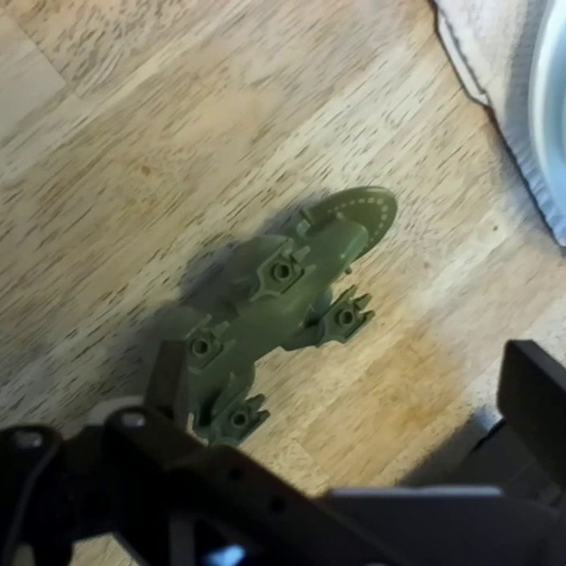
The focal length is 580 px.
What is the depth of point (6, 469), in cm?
9.9
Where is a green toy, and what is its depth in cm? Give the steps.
Pixel: (266, 307)
Edges: (233, 250), (322, 344)
Span in the image = sqrt((322 - 233)^2 + (344 - 250)^2) = 129 px
Actual span: about 5.0 cm
Distance from the camera = focal length * actual span / span in the image = 580 * 5.0 / 129 = 22.5 cm
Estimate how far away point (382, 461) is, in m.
0.338
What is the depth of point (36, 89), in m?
0.213
